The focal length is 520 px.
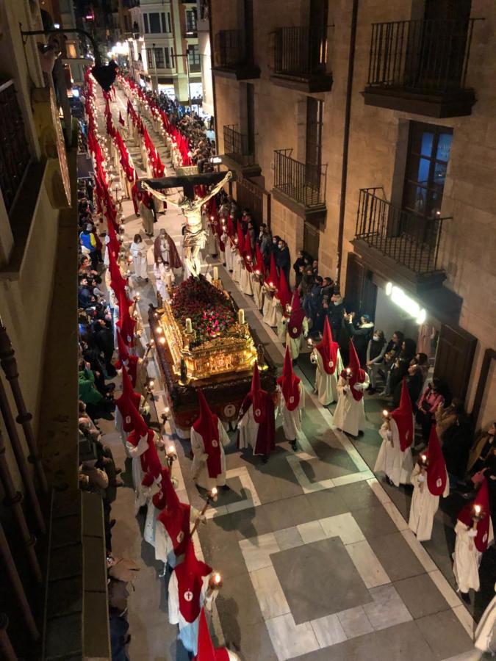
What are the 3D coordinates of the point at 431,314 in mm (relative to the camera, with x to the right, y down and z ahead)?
(3323, -286, 9398)

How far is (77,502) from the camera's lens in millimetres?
3195

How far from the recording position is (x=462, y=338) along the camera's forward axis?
8.79 m

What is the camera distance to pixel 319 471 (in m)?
9.16

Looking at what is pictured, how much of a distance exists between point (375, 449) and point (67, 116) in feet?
30.3

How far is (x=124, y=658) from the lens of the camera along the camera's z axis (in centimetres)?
544

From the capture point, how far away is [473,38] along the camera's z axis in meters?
7.59

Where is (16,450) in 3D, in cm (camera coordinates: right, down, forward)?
(-114, 59, 256)

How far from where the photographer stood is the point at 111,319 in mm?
13117

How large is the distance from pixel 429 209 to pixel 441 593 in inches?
252

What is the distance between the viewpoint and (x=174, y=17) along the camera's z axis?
4662cm

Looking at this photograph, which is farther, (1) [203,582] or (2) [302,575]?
(2) [302,575]

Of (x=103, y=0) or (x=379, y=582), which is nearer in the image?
(x=379, y=582)

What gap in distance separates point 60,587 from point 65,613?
15 centimetres

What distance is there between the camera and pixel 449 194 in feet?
28.3

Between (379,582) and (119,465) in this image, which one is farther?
(119,465)

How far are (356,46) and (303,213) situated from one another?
3869 millimetres

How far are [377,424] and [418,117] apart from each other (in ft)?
18.6

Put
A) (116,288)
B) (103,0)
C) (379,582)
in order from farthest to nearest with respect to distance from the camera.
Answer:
(103,0)
(116,288)
(379,582)

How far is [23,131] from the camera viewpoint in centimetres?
527

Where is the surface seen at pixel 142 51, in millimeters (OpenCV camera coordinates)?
(-10800, -28660, 53406)

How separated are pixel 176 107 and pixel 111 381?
35.6 m

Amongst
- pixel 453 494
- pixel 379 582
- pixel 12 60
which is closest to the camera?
pixel 12 60
